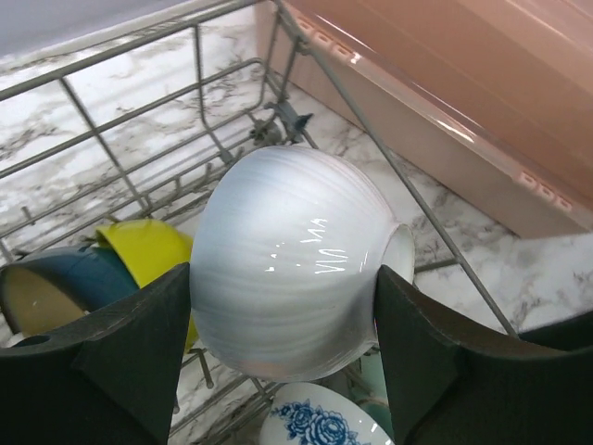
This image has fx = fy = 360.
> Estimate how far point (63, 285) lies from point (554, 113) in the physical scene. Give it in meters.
The distance is about 0.359 m.
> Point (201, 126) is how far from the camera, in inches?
Close to 15.5 in.
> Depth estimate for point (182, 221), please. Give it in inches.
I'd say 14.4 in.
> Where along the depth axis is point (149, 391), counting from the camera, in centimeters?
Approximately 10.1 cm.
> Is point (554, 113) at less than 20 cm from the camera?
No
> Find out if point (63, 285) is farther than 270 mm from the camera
No
